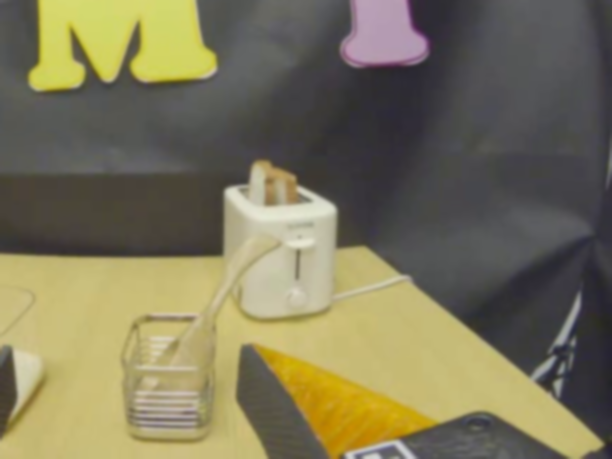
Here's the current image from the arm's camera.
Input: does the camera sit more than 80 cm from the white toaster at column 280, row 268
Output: No
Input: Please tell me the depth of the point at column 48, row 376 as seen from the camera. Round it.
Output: 41 cm
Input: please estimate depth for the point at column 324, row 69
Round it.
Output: 74 cm
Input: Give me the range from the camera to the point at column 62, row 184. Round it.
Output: 74 cm
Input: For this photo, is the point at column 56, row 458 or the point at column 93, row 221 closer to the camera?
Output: The point at column 56, row 458
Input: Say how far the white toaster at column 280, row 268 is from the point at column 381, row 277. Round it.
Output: 25 cm
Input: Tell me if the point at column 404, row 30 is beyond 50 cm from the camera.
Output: Yes
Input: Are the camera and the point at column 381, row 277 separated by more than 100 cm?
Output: No
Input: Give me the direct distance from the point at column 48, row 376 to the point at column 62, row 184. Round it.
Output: 47 cm
